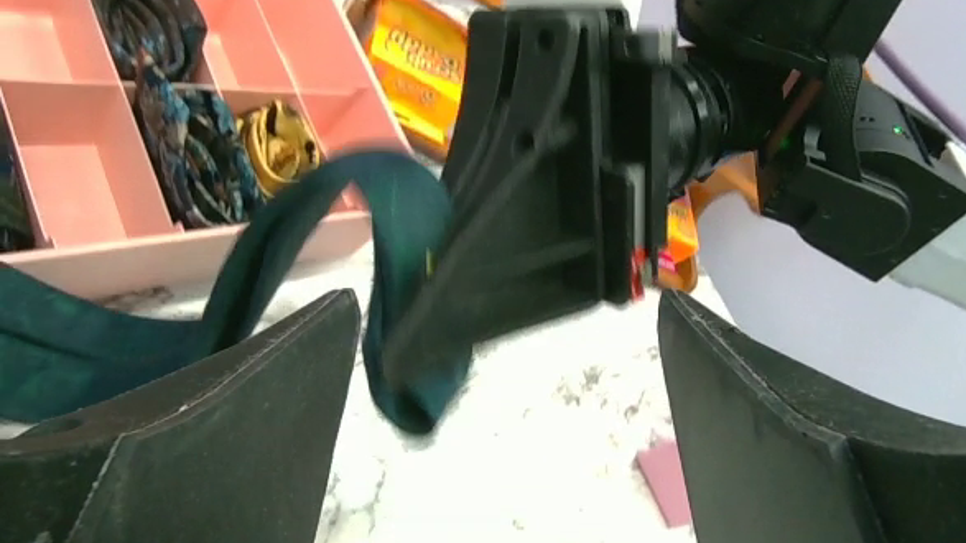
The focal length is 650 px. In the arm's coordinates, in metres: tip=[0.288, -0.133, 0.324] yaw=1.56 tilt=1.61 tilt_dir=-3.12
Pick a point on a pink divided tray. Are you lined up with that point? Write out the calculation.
Pink divided tray: pixel (78, 173)
Spot straight below the gripper: (376, 402)
Gap right in the image ≈ -0.126 m
Gap up in the image ≈ 0.213 m
Image right, in the arm's axes = (cos(yaw), sin(yaw)) = (cos(1.56), sin(1.56)) = (0.011, 1.000)
Image up, in the arm's axes = (-sin(yaw), cos(yaw)) = (-1.000, 0.011)
Move = gap right × image right + gap up × image up = -0.126 × (0.011, 1.000) + 0.213 × (-1.000, 0.011) = (-0.214, -0.124) m
New position = tip + move = (0.288, -0.133) + (-0.214, -0.124) = (0.074, -0.257) m
Distance to move = √((-0.214)² + (-0.124)²) = 0.247 m
Lined up (within 0.02 m)? 0.247 ≥ 0.02, so no
